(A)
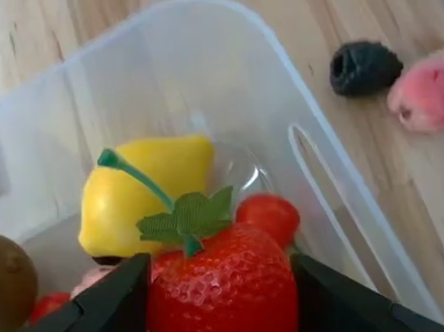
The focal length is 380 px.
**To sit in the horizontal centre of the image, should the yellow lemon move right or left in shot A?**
Right

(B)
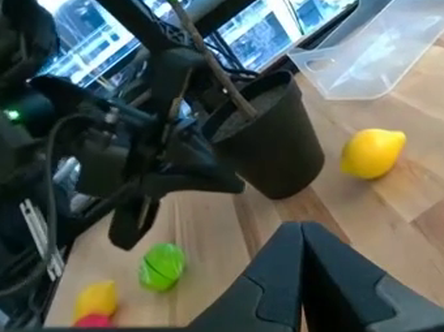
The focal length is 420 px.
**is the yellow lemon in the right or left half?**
Right

